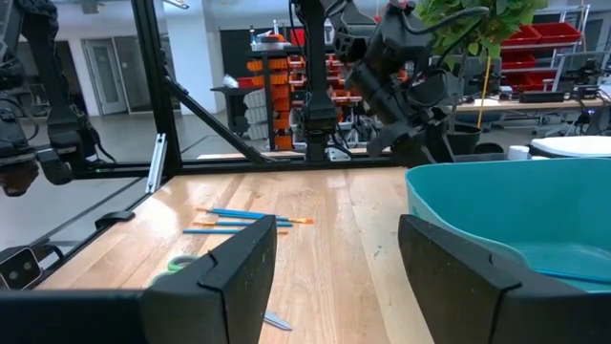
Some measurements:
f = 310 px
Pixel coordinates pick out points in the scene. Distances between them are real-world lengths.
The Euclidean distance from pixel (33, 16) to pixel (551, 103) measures 2.7 m.
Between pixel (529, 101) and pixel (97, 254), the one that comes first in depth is pixel (97, 254).
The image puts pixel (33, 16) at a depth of 0.6 m.
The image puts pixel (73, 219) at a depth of 2.3 m.
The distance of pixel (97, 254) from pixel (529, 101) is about 2.7 m.
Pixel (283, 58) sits 2.5 m from the camera.
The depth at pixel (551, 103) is 2.1 m.
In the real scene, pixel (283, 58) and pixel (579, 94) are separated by 2.2 m, point to point.
